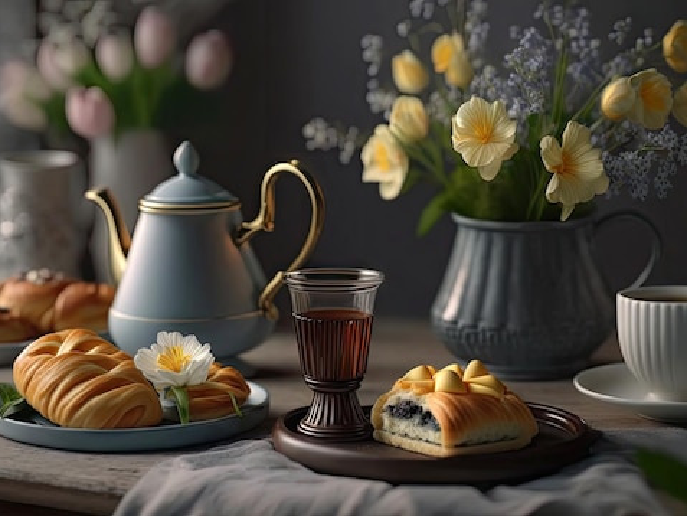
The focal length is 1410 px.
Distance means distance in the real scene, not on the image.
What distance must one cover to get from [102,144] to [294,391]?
66 centimetres

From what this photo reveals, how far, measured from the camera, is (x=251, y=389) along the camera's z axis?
1.50m

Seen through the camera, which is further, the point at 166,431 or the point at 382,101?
the point at 382,101

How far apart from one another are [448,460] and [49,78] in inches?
46.4

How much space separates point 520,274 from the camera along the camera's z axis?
63.5 inches

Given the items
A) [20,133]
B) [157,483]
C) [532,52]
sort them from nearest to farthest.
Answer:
[157,483] < [532,52] < [20,133]

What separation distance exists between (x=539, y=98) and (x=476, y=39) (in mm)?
266

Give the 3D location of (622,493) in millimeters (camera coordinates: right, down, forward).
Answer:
(229, 193, 1146)

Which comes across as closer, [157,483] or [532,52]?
[157,483]

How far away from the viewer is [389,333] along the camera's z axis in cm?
196

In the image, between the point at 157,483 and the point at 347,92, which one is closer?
the point at 157,483

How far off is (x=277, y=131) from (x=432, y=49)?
0.40 meters

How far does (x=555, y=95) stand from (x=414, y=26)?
51cm

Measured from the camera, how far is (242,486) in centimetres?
118

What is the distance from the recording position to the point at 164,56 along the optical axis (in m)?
2.09

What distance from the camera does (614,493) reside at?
3.77 ft

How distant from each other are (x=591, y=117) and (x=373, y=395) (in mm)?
408

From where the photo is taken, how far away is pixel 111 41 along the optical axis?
2069mm

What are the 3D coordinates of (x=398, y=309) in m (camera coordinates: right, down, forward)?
(0.08, 0.08, 2.14)

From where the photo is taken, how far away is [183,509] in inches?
46.1

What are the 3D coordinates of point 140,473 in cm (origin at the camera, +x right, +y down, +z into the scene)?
(-18, 19, 127)

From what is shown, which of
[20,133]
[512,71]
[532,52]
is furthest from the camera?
[20,133]

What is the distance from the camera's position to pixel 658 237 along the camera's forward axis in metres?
1.70
